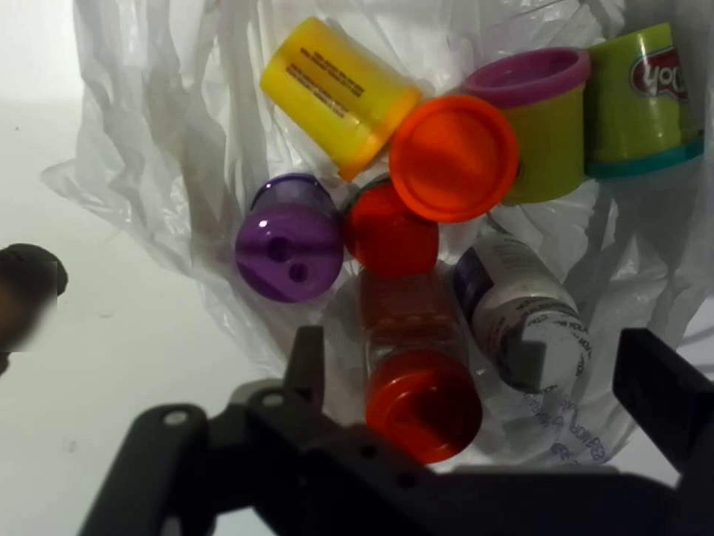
the jar located at <420, 386> depth estimate (millimetres) = 193
point <19, 358> distance from lens (millimetres) = 311
lens-to-point <506, 408> distance (millimetres) = 239
camera depth of point <416, 362> (millimetres) = 198
camera-to-point <136, 295> distance (millimetres) = 298
